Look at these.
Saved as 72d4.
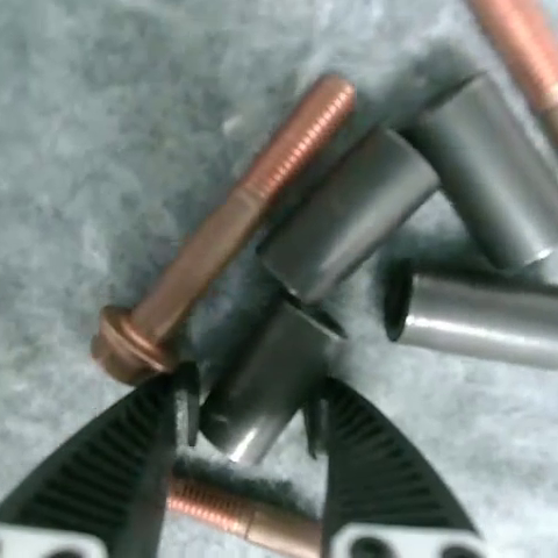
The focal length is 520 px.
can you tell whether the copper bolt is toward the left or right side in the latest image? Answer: left
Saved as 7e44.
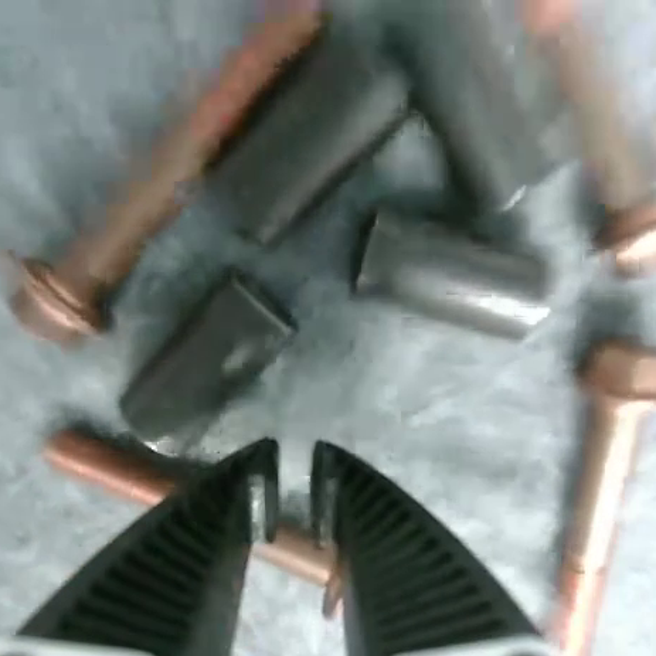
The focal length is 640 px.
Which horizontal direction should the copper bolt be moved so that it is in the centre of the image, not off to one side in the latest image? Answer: left
